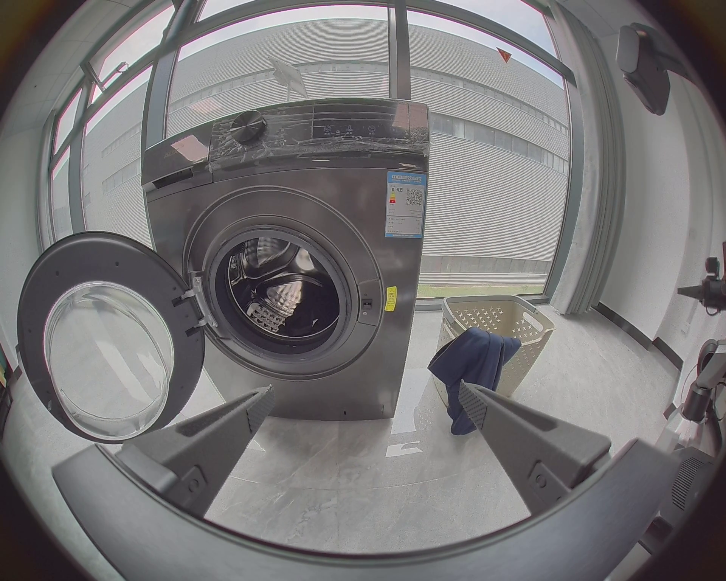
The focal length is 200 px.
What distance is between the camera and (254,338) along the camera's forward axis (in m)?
0.456

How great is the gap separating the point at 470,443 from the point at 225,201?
2.988ft

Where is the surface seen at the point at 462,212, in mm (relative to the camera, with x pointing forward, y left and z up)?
(1060, -600, 466)

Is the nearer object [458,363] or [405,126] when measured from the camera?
[405,126]

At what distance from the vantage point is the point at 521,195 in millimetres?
1022

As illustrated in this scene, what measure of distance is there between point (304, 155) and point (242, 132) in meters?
0.115

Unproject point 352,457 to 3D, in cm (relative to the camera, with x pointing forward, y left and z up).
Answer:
(47.7, 3.2, -50.2)

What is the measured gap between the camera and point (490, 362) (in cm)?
42.6

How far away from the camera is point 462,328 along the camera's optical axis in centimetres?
50.7

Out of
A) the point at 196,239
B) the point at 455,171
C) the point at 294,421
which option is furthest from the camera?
the point at 455,171

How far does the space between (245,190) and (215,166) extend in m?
0.075

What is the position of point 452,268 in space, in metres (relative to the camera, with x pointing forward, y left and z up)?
(1.216, -0.585, 0.138)

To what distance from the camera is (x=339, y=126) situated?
246mm

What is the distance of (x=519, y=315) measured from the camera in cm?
66.1

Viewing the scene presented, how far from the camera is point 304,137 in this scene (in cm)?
24.8

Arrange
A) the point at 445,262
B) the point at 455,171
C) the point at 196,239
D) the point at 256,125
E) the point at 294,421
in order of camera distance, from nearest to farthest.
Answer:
1. the point at 256,125
2. the point at 196,239
3. the point at 294,421
4. the point at 455,171
5. the point at 445,262

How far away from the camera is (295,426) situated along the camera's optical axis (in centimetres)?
55.9

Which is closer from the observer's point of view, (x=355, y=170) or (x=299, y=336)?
(x=355, y=170)

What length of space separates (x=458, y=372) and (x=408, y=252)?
358 mm

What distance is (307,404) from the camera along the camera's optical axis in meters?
0.530

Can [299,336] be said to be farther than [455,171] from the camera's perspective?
No

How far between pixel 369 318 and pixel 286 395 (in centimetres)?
36.0

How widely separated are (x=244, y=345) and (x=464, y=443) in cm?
71.9
